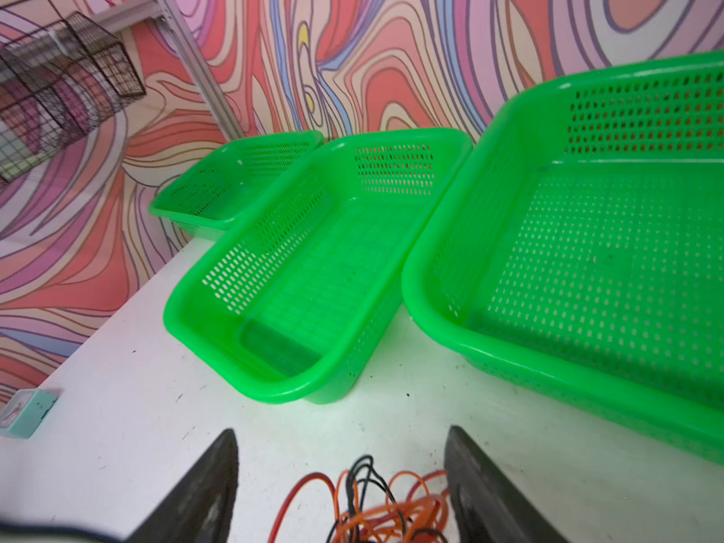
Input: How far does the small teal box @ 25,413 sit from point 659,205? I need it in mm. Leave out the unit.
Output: 841
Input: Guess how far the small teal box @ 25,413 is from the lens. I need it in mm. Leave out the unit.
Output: 405
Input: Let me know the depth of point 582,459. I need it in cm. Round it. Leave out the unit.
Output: 22
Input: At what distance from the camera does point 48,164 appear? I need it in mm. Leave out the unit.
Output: 501
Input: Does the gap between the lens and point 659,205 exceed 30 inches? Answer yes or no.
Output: no
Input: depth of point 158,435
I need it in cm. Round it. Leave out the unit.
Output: 34
